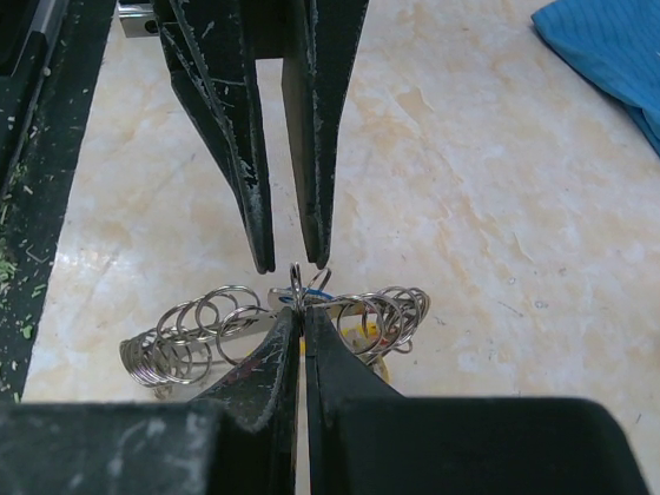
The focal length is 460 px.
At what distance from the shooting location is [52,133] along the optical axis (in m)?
0.309

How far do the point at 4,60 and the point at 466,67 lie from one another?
1.204 feet

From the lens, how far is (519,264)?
333 mm

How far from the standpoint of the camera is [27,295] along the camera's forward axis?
0.255 meters

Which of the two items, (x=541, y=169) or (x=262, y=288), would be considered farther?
(x=541, y=169)

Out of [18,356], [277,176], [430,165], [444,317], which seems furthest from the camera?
[430,165]

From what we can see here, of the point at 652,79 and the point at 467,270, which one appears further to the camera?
the point at 652,79

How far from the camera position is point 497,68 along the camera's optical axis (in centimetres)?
44.1

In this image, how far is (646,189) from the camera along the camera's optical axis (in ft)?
1.344

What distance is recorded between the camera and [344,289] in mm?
289

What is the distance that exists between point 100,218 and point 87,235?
0.042 ft

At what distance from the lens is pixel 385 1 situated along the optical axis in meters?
0.450

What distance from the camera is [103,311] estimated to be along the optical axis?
0.246 m

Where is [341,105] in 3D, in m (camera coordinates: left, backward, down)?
(-0.003, -0.121, -0.037)

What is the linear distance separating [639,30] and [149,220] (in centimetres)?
54.9

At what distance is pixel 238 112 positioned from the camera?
0.114m

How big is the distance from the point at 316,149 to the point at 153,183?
201mm

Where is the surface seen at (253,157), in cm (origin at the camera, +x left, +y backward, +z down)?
(2.0, -12.0, -2.3)

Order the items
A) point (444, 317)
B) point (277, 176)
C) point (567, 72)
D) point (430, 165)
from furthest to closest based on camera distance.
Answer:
point (567, 72)
point (430, 165)
point (277, 176)
point (444, 317)

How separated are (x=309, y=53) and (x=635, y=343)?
0.327 metres

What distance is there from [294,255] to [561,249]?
206mm

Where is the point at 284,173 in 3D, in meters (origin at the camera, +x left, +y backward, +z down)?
(0.031, -0.320, -0.051)
